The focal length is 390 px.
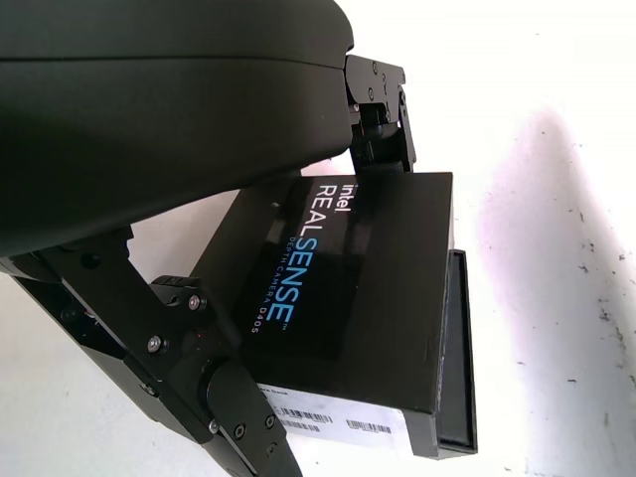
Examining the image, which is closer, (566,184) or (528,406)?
(528,406)

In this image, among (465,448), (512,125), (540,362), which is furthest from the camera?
(512,125)

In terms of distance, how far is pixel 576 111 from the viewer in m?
0.321

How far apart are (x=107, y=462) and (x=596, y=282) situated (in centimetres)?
27.5

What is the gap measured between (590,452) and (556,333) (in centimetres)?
5.7

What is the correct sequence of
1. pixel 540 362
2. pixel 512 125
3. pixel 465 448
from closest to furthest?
pixel 465 448 < pixel 540 362 < pixel 512 125

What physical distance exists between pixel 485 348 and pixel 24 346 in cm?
22.7

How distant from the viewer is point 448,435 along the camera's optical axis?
14.2 centimetres

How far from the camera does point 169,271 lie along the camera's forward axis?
21.0cm

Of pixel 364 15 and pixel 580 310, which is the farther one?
pixel 364 15

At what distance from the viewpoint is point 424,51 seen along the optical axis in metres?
0.345

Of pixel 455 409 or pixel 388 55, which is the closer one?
pixel 455 409

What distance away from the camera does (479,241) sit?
241mm

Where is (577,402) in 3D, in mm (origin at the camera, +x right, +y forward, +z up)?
(131, 195, -85)

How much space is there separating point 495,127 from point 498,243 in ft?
0.357

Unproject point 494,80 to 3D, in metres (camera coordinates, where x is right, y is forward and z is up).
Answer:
(0.151, 0.332, 0.132)

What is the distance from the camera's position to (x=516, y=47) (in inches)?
14.31

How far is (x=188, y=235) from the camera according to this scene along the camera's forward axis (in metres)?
0.223

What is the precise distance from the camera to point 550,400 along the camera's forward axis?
19.4cm

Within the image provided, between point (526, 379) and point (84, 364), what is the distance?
21.6cm

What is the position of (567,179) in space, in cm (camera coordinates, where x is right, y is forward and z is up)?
(18.0, 27.8, 4.0)

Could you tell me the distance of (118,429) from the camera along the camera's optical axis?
6.60 inches

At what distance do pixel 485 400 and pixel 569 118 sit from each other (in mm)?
249
